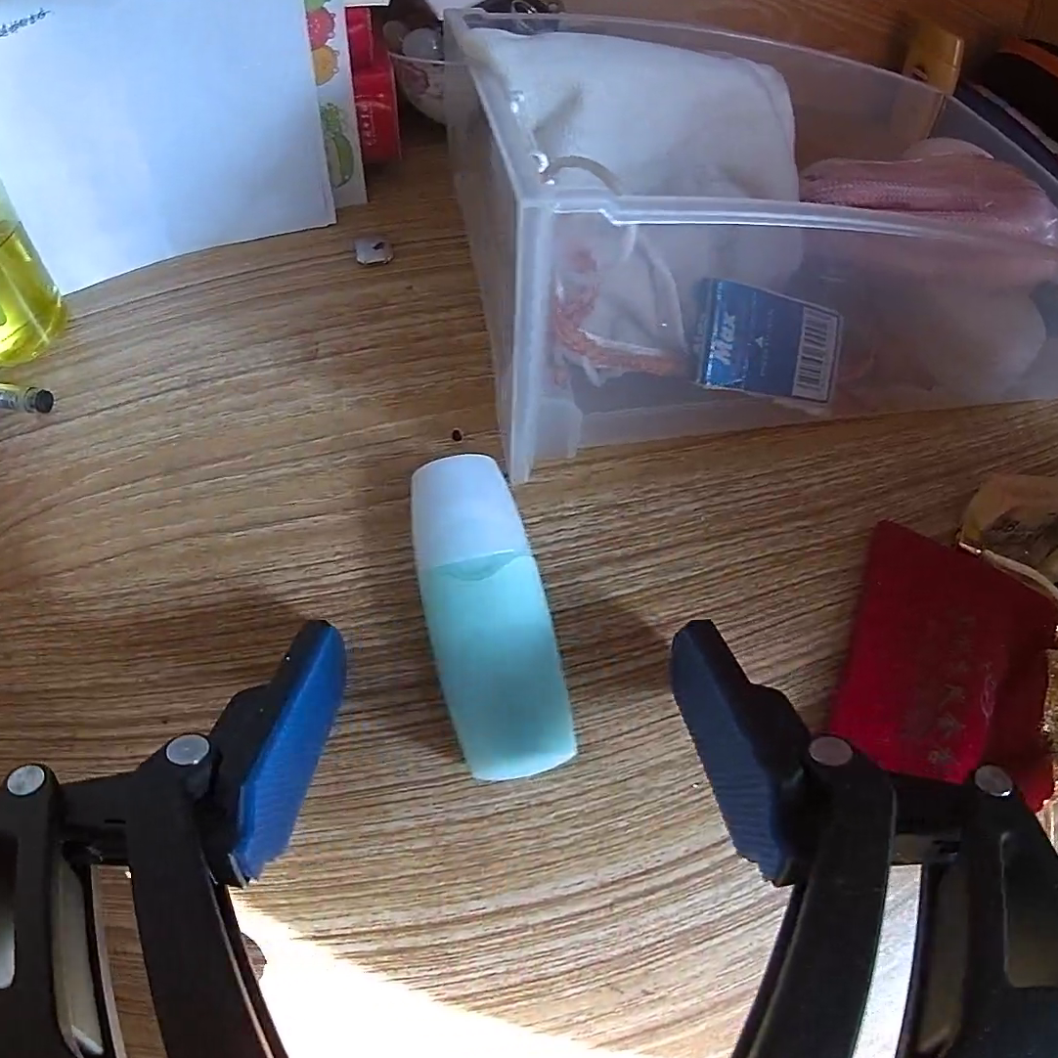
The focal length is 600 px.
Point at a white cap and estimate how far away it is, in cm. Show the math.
Pixel: (467, 510)
Opposite edges: (411, 518), (512, 498)
Size in pixels = √((512 - 411)² + (518 - 498)²) = 103 px
True size ≈ 2.2 cm
Depth = focal length · true size / size in pixels = 600 · 2.2 / 103 = 12.8 cm
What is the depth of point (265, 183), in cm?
19.4
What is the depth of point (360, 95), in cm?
19.3
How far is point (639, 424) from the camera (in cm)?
14.6
